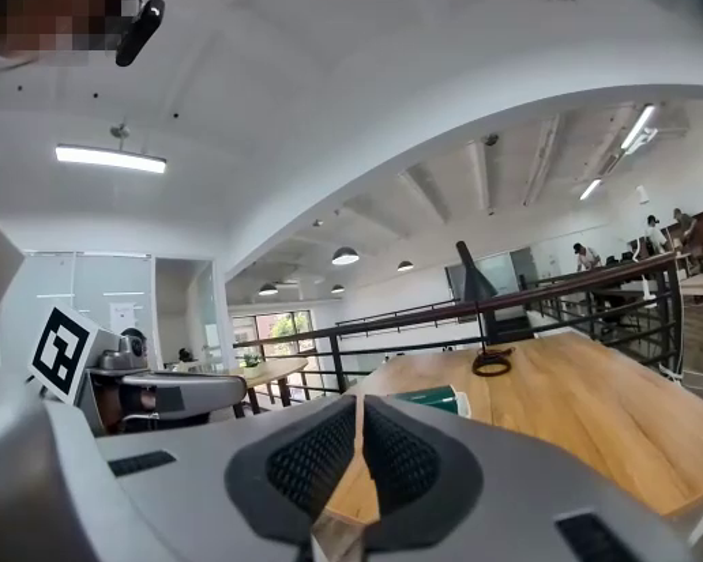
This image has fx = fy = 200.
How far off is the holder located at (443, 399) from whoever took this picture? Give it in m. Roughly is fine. 0.4 m
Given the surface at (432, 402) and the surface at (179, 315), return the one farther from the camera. the surface at (179, 315)
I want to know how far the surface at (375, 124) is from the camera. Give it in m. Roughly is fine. 1.6 m
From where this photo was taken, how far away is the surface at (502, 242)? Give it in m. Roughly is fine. 5.3 m
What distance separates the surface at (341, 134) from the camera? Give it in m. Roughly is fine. 1.8 m
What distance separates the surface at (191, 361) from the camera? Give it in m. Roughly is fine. 4.3 m
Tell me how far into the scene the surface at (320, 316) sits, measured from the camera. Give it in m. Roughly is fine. 7.6 m
